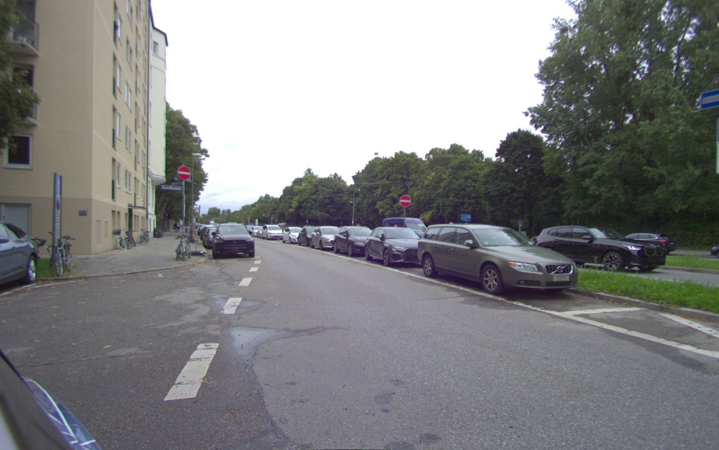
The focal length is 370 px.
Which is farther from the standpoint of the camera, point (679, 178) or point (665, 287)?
point (679, 178)

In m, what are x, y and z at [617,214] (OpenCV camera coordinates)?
(27.29, -0.96, 38.70)

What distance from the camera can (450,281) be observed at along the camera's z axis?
9.22 m

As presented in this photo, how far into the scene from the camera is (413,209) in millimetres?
72711

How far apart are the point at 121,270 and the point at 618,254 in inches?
659

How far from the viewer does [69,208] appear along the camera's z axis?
15877mm

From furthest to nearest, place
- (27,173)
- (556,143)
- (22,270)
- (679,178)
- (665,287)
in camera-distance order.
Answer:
(556,143) → (679,178) → (27,173) → (22,270) → (665,287)

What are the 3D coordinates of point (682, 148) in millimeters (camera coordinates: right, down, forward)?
(26537, -5905, 30175)

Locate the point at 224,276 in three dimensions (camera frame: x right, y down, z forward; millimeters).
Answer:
(-3405, 1359, 9847)

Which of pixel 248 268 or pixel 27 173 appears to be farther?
pixel 27 173

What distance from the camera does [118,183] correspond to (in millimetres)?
22192

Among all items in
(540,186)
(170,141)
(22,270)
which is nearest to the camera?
(22,270)

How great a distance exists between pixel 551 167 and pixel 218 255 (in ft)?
135

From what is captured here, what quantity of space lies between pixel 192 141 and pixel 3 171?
4231 cm

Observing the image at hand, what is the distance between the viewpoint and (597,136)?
40.8 m

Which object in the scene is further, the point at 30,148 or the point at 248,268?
the point at 30,148

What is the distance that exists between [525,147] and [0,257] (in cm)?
5265

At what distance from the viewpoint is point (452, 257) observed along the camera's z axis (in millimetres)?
9487

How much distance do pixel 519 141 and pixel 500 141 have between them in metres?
2.45

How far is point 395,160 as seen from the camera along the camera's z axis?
7909 centimetres

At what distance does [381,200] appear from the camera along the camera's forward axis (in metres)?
78.1

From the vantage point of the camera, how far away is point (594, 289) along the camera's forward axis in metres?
7.65

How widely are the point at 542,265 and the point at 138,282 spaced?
28.9ft
